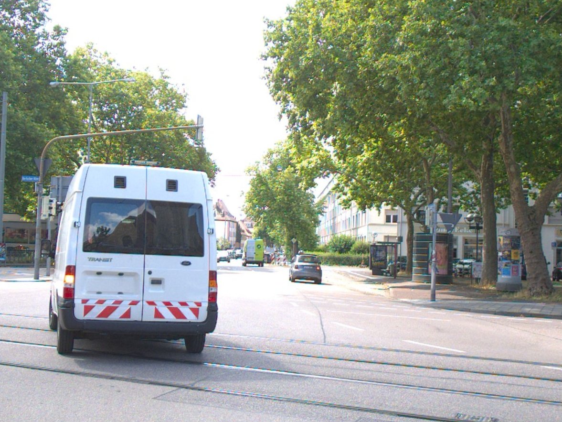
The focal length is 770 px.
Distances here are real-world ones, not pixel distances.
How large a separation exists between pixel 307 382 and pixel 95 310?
2567mm

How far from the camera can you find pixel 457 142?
3803 cm

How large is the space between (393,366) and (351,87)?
19.3 meters

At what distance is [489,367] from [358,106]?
23.7 m

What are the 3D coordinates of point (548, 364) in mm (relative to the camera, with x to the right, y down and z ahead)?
(3584, 1961, 10533)

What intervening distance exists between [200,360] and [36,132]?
38.5 metres

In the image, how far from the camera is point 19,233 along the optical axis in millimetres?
75613

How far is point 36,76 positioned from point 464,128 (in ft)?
91.2

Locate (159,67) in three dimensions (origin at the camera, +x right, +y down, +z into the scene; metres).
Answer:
(-11.38, -12.84, 72.04)

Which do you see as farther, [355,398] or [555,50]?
[555,50]

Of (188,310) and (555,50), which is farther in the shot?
(555,50)

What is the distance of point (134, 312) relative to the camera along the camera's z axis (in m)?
8.93

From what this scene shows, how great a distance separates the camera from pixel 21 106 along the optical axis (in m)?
52.1

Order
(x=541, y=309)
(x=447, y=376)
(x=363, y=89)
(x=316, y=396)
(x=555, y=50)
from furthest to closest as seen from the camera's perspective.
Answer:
(x=363, y=89), (x=555, y=50), (x=541, y=309), (x=447, y=376), (x=316, y=396)

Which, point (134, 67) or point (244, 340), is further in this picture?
point (134, 67)

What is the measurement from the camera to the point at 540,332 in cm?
1572

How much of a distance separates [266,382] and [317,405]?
116 centimetres

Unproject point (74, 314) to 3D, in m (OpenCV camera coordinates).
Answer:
(-2.37, 1.13, 8.71)

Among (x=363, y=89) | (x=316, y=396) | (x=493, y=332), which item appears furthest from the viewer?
(x=363, y=89)

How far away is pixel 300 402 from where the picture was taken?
7258 millimetres

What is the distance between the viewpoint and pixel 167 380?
8.18m

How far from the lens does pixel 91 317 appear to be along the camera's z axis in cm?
878

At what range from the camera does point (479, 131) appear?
37096 mm
